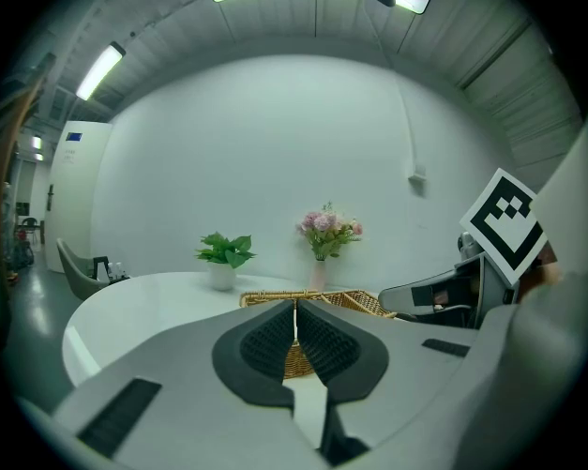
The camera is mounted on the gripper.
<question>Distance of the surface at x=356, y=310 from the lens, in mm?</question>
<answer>Approximately 287 mm.</answer>
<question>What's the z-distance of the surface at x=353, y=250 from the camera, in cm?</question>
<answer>Approximately 59.5 cm.</answer>
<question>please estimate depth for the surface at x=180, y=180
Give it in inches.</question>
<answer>It's roughly 25.3 in from the lens.</answer>
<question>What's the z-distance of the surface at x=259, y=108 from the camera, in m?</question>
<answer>Close to 0.599 m.</answer>
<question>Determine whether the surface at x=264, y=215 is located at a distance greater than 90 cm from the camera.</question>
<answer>No.</answer>
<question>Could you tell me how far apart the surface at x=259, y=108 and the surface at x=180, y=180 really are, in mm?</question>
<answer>Roughly 590 mm in a straight line.</answer>
